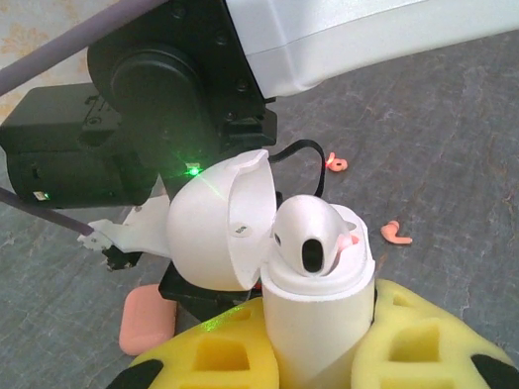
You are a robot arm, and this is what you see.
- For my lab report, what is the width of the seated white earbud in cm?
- ~1.3 cm
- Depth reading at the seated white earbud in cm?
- ~6.3 cm
